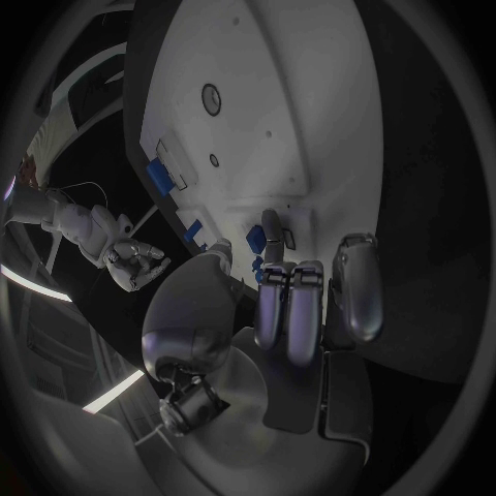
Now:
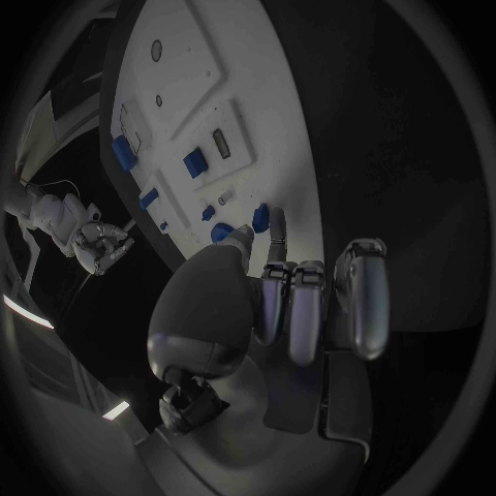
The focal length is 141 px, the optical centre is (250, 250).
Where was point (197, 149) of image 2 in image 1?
[260, 229]
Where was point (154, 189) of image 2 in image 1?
[198, 221]
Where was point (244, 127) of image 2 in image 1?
[314, 237]
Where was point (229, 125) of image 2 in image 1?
[302, 234]
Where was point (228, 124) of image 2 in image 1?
[301, 233]
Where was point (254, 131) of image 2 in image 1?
[322, 242]
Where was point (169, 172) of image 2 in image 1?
[218, 215]
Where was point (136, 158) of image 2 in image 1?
[176, 183]
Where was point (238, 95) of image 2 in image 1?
[316, 209]
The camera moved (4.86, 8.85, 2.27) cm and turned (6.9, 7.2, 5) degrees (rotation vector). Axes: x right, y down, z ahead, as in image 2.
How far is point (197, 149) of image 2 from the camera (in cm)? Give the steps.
In image 1: (260, 229)
Lens distortion: too large to triangulate
Estimated depth ≈ 13.3 cm
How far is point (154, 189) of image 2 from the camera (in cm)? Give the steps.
In image 1: (198, 221)
Lens distortion: too large to triangulate
Estimated depth ≈ 21.8 cm
